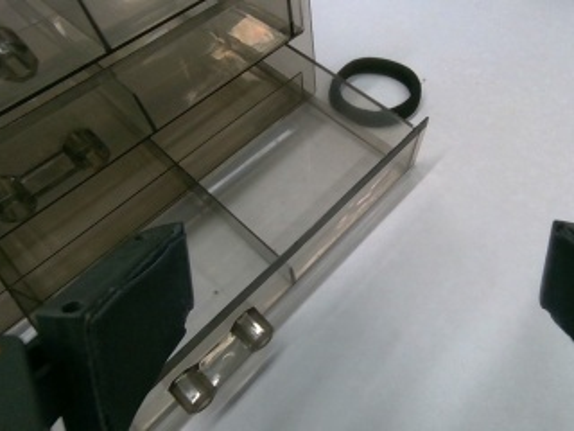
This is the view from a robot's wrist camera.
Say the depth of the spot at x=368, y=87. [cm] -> That's 20.4 cm.
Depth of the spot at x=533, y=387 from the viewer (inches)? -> Depth: 4.9 in.
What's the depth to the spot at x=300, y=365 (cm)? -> The spot at x=300, y=365 sits about 13.8 cm away.
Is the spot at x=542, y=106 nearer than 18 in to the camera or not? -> Yes.
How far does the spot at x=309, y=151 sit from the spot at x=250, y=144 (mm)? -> Close to 29 mm.
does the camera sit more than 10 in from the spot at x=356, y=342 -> No.
